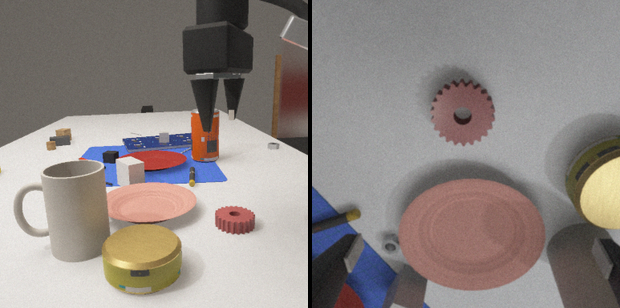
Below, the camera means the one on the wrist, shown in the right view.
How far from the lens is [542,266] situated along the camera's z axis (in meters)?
0.311

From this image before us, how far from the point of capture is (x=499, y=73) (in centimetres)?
21.8

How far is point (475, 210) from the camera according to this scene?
273mm

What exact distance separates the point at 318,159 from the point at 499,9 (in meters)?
0.211

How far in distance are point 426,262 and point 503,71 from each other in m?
0.217

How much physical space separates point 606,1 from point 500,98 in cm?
10.2

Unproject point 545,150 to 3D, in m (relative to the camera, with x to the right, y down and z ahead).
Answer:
(0.075, -0.003, 0.247)

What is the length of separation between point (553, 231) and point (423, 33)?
0.235 metres

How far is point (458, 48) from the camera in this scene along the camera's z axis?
21.1 centimetres

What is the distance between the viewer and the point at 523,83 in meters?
0.221

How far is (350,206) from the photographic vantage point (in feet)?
0.917

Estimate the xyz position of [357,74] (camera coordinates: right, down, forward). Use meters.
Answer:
(-0.090, -0.066, 0.222)

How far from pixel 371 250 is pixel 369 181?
0.094 meters

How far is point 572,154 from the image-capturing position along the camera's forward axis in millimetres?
248

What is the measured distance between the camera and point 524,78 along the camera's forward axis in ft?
0.721

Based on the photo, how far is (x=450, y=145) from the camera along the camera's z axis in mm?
247

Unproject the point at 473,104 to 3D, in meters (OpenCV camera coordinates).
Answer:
(0.006, -0.040, 0.212)

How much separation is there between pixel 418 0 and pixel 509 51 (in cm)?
7.7
